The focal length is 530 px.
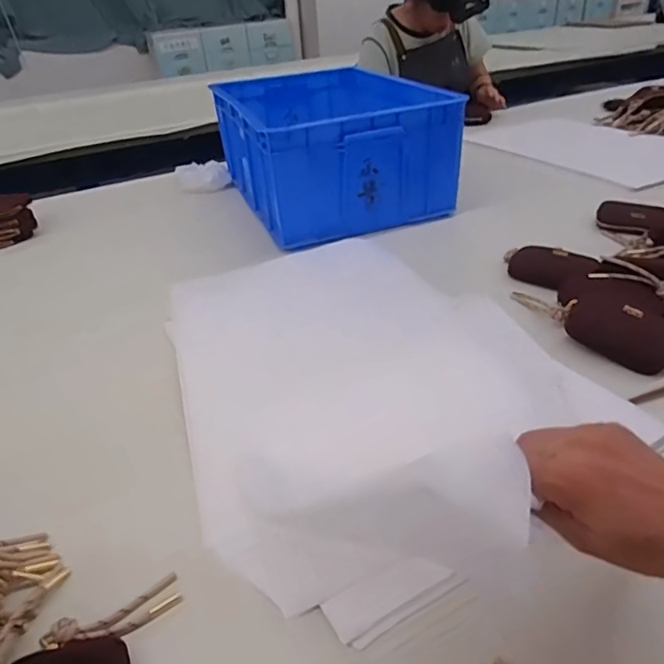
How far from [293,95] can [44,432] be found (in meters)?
0.974

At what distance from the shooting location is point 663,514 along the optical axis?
27.5cm

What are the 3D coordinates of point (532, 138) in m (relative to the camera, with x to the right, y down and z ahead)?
(0.615, -0.593, 1.623)

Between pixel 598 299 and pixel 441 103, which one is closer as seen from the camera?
pixel 598 299

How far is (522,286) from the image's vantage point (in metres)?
0.761

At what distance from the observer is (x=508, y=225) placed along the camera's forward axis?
1.003 m

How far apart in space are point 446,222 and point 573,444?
0.754 metres

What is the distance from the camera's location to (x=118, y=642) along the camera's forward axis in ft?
1.209

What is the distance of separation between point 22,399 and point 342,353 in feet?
1.304

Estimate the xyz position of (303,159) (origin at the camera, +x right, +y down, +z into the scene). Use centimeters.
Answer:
(-4.5, -27.5, 84.1)

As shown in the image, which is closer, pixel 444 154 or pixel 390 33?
pixel 444 154

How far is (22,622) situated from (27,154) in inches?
95.95

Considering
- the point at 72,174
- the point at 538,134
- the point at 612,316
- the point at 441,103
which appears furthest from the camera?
the point at 72,174

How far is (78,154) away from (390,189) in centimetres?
215.6

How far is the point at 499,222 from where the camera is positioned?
1012mm

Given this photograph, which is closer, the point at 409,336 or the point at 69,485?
the point at 69,485

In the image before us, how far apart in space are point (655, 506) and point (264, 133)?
713mm

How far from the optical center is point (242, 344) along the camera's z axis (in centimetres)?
67.8

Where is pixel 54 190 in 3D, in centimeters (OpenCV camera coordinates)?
(-130.0, -66.4, 246.4)

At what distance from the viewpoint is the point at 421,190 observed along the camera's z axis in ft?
3.118

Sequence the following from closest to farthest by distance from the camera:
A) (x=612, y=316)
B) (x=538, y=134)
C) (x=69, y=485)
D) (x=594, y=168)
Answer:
(x=69, y=485) → (x=612, y=316) → (x=594, y=168) → (x=538, y=134)

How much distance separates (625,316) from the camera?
627mm
